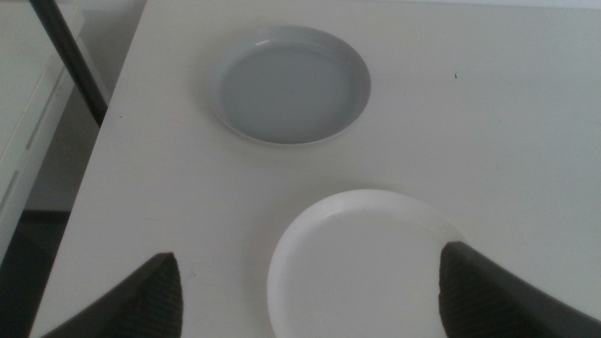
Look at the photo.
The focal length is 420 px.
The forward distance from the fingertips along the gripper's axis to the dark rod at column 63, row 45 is 0.33 m.
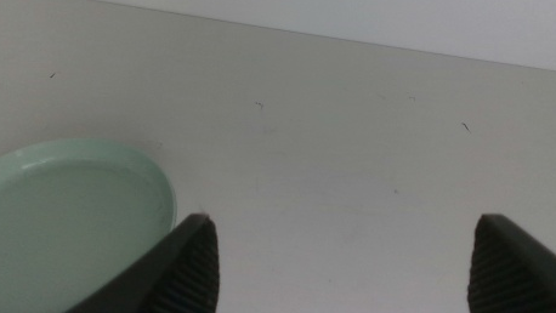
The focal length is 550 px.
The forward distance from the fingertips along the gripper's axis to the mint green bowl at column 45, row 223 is 0.29 m.
